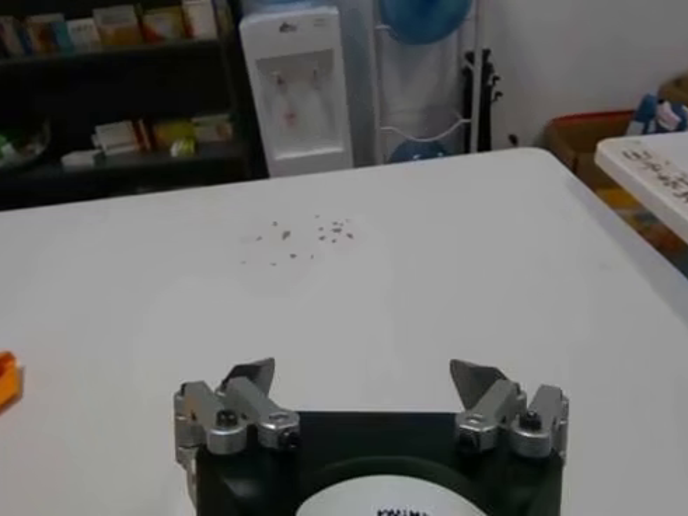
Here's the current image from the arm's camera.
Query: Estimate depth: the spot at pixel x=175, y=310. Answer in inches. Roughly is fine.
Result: Measured from the camera, the spot at pixel x=175, y=310 is 16 in away.
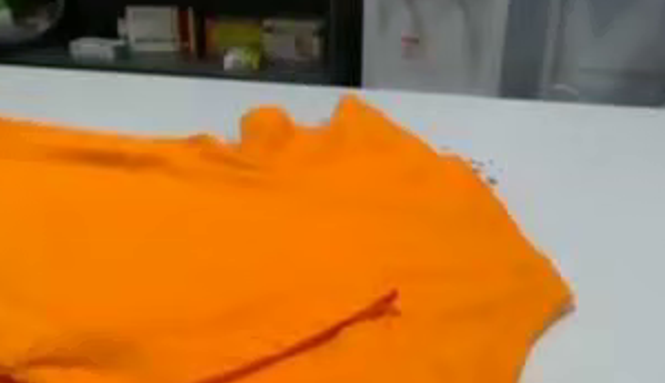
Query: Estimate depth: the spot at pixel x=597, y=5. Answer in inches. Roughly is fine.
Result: Measured from the camera, the spot at pixel x=597, y=5 is 71 in away.
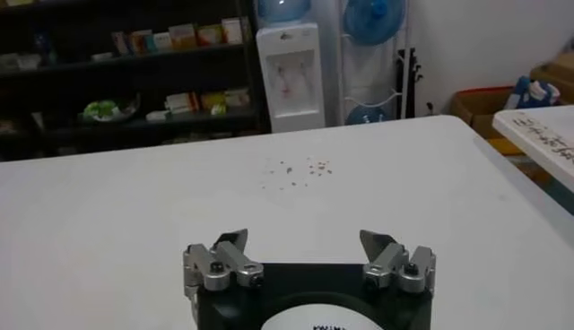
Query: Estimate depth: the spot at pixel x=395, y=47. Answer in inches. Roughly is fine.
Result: Measured from the camera, the spot at pixel x=395, y=47 is 67 in away.
